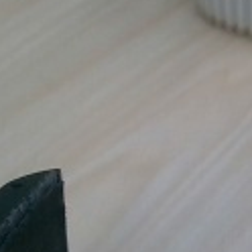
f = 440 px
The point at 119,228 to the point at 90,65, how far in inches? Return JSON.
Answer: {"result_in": 4}
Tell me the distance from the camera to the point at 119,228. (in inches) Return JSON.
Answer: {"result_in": 7}
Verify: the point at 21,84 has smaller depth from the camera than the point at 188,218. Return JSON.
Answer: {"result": false}
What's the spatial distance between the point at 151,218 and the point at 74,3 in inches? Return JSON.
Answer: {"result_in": 7}
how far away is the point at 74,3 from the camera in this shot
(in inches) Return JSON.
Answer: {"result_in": 12}
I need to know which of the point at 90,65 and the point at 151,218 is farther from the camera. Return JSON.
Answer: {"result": "point at 90,65"}
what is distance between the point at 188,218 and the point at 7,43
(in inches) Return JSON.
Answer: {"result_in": 7}
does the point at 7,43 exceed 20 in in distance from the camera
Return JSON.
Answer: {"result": false}
